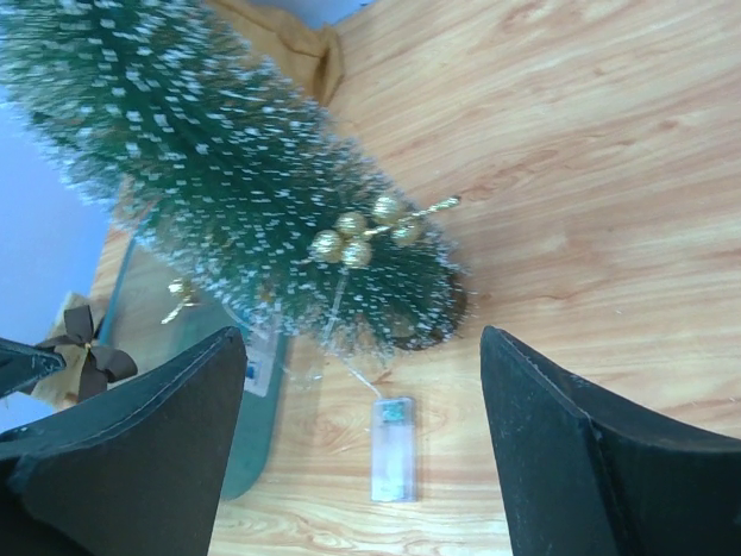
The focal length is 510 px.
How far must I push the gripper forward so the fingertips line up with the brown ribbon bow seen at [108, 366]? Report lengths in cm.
13.1
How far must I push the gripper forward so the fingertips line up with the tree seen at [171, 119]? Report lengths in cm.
6.6
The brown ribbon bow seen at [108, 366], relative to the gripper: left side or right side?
left
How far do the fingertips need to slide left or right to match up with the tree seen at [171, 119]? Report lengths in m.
0.056 to the left
